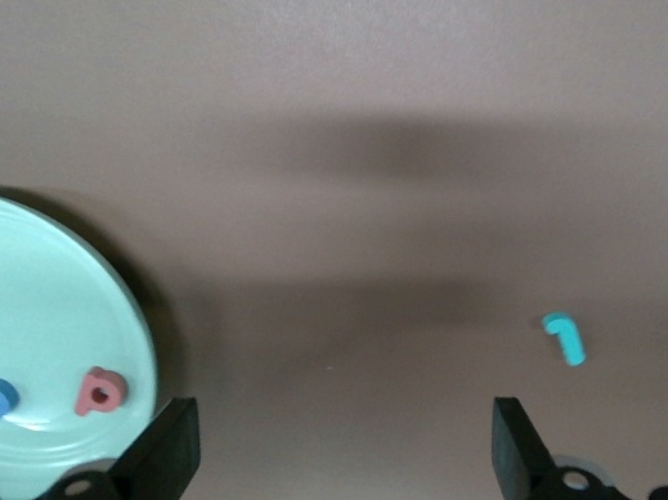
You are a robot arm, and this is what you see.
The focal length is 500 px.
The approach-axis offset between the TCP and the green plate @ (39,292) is 12.1 centimetres.
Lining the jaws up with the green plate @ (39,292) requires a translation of 18.5 centimetres to the left and 1.0 centimetres up.
